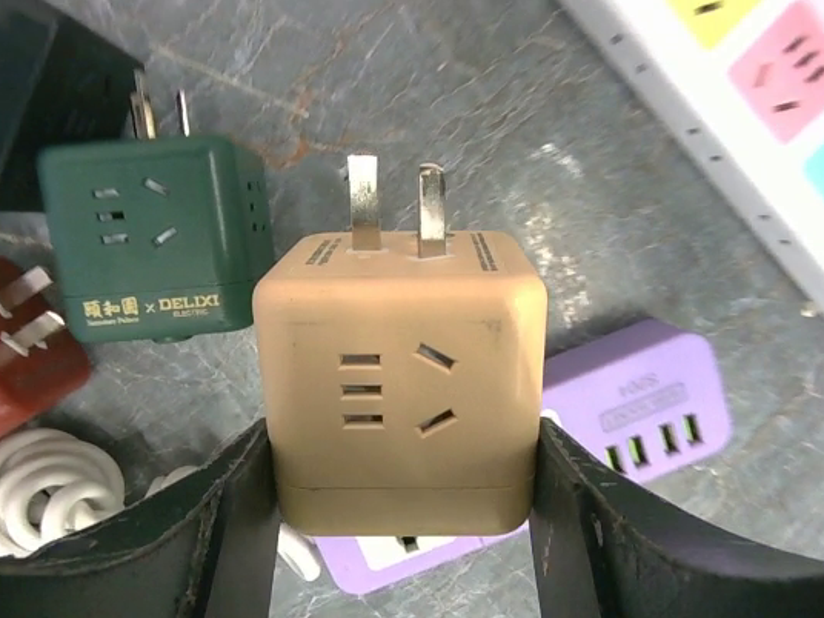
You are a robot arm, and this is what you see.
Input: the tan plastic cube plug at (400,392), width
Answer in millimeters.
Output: 54 millimeters
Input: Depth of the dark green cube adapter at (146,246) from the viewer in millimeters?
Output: 172 millimeters
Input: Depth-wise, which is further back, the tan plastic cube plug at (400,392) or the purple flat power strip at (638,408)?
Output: the purple flat power strip
